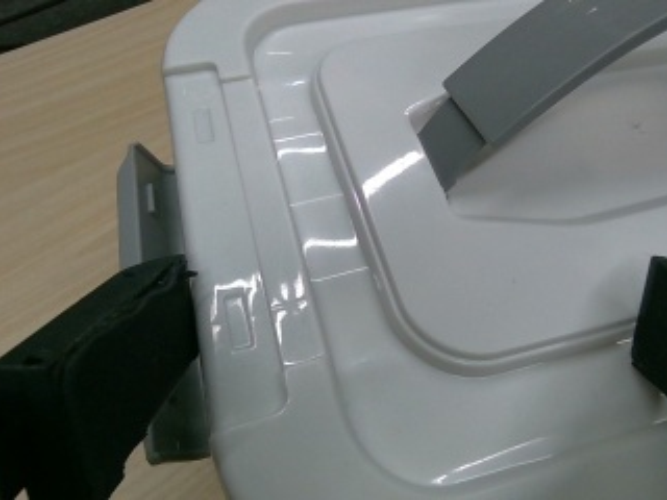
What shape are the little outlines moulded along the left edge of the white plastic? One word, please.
Rectangular
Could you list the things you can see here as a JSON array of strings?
["lid", "carry handle", "side latch", "gripper fingers", "wooden surface"]
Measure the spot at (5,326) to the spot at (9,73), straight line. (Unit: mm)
181 millimeters
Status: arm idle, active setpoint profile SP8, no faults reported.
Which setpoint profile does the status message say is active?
Setpoint profile SP8
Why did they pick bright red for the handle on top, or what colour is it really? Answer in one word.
Grey
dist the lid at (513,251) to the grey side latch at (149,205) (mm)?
85 millimeters
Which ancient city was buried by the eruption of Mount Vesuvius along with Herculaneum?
Pompeii was buried along with Herculaneum in AD 79.
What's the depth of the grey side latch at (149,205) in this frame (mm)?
111 millimeters
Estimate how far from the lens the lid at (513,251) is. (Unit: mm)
97 millimeters
